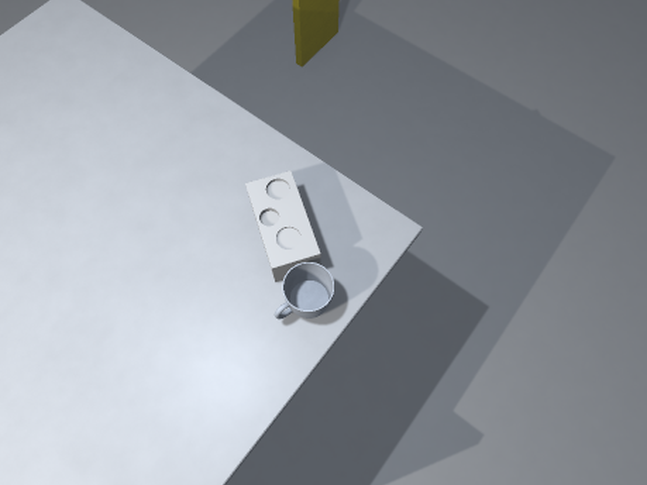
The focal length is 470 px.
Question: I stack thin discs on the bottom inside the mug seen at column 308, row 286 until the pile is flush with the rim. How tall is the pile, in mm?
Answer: 70 millimeters

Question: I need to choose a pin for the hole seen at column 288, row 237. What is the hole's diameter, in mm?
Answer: 44 millimeters

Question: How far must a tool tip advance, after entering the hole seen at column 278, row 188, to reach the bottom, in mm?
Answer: 8 millimeters

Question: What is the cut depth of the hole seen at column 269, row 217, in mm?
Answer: 11 millimeters

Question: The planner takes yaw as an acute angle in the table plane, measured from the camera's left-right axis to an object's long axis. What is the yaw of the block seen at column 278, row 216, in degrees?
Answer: 72 degrees

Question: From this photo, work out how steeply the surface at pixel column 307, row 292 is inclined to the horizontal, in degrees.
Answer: 0 degrees

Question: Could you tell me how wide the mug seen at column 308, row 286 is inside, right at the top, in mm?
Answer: 84 millimeters

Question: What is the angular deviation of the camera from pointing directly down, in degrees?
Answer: 24 degrees

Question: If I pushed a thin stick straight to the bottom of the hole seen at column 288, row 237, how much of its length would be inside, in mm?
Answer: 5 millimeters

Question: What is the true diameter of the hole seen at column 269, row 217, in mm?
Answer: 36 millimeters

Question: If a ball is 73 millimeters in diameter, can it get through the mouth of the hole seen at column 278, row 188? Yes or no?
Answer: No

